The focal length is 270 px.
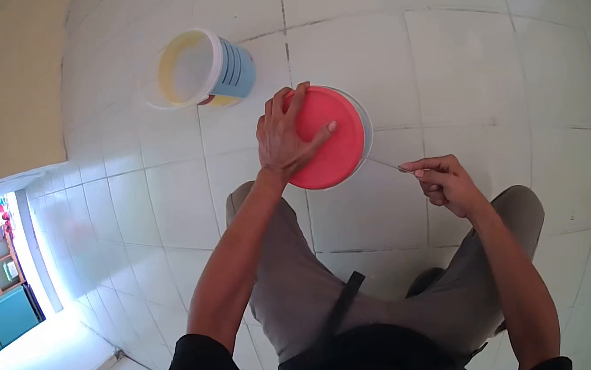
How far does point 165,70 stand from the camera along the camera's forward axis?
20.99 inches

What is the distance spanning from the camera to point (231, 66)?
0.556 meters

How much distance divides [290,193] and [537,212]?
602 mm

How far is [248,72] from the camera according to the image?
0.634 metres

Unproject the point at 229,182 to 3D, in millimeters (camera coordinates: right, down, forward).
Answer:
(-189, -7, 762)

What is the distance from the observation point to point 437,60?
52.5 centimetres

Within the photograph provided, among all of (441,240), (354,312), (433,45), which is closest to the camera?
(354,312)

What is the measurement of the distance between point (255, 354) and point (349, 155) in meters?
0.880

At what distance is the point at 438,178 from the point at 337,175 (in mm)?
172

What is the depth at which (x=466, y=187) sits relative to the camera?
1.197 ft

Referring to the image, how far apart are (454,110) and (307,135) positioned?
0.368m

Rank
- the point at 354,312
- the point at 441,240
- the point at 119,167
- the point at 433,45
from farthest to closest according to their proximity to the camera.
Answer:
the point at 119,167
the point at 441,240
the point at 433,45
the point at 354,312

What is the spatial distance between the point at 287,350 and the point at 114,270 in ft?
3.865

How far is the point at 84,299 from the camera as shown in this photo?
1509 millimetres

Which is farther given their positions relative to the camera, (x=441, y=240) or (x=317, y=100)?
(x=441, y=240)

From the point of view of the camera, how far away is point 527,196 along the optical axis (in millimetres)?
370

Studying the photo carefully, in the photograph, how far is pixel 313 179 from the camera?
18.48 inches

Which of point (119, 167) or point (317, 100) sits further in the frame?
point (119, 167)

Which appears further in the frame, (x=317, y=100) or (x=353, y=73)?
(x=353, y=73)

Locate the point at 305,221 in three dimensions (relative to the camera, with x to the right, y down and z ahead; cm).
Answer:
(2.8, 9.7, 71.8)

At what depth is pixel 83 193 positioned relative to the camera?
1.092 meters

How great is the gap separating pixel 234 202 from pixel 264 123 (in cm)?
15.9

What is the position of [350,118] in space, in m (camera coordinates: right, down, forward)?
(0.092, -0.113, 0.442)
